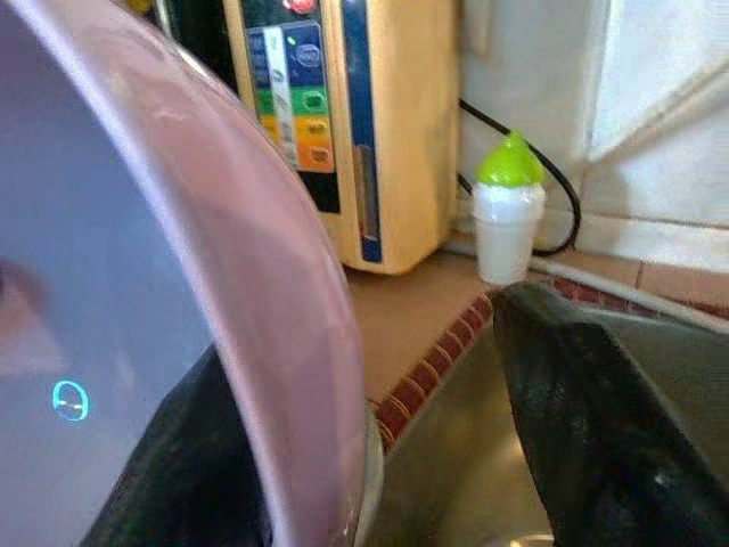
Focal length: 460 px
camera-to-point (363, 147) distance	316 millimetres
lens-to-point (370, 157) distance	317 millimetres
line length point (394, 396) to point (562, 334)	199 millimetres
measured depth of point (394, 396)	260 millimetres
